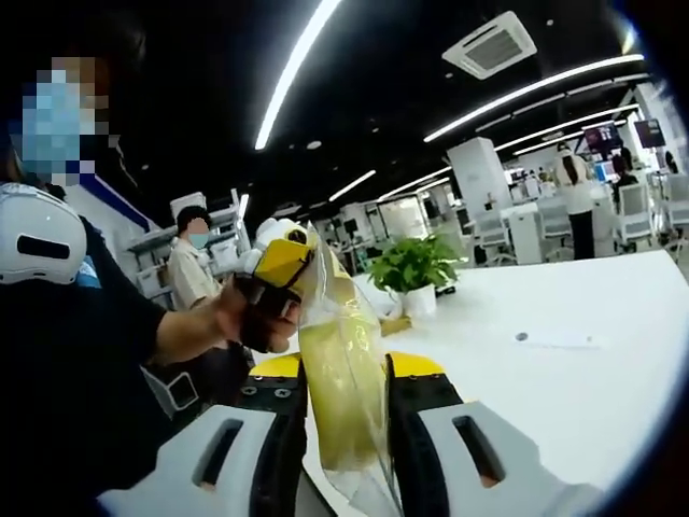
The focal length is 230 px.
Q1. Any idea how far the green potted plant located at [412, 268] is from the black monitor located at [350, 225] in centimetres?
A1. 489.6

